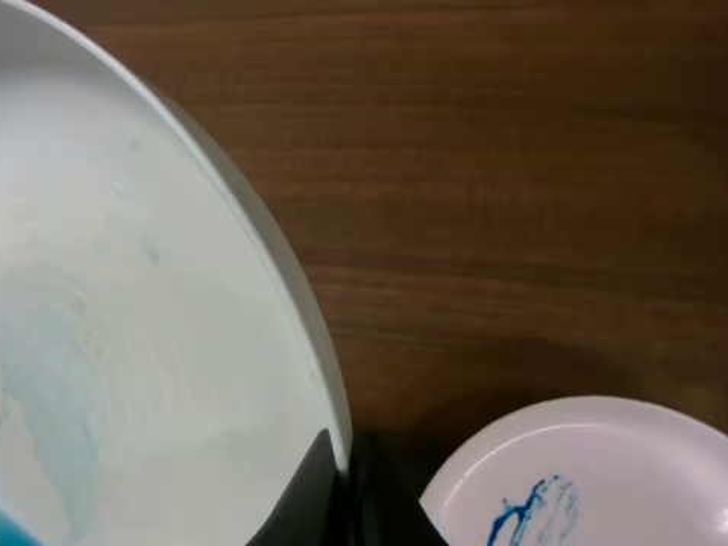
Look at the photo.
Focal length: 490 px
From the viewpoint of this photo, pixel [574, 140] is 0.335 meters away.
In this photo, of pixel [323, 46] and pixel [549, 223], the more distant one is pixel [323, 46].
In the depth comparison of pixel [704, 106] and pixel [0, 294], the closer one is pixel [0, 294].
